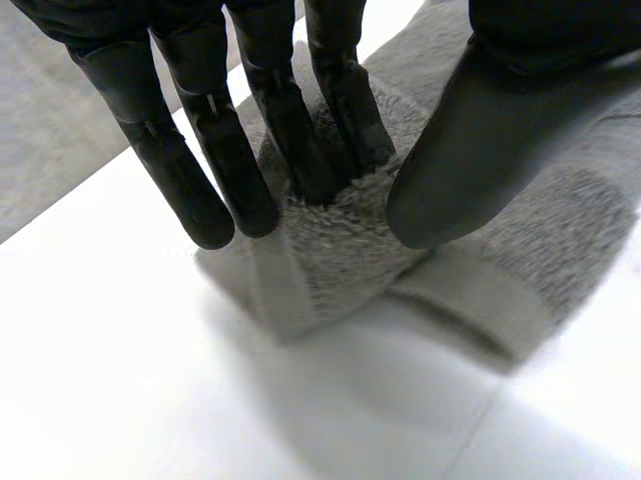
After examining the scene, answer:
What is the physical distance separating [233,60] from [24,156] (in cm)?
31.2

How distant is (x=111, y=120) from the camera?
20.27 inches

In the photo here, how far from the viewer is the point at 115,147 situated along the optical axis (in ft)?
1.719

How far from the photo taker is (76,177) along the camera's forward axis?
0.502 m

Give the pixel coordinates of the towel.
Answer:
[340, 250]

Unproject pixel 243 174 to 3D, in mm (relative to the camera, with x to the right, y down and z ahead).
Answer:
(-27, -24, 139)

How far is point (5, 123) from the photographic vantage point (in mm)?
444

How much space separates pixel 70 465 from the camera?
0.169m

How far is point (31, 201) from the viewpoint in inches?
18.75

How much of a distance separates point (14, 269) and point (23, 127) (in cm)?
18.7

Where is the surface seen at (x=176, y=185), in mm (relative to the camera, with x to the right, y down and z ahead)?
(-46, -18, 125)

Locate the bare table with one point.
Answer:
[149, 381]

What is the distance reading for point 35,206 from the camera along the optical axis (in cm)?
47.9

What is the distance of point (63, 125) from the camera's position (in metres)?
0.480
